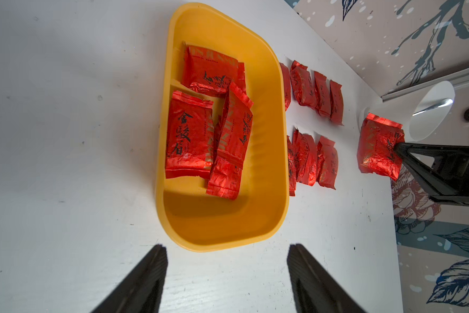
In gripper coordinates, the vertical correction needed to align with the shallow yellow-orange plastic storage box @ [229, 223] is 9 centimetres down.
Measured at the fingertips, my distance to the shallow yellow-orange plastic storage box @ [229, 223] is 14 centimetres.
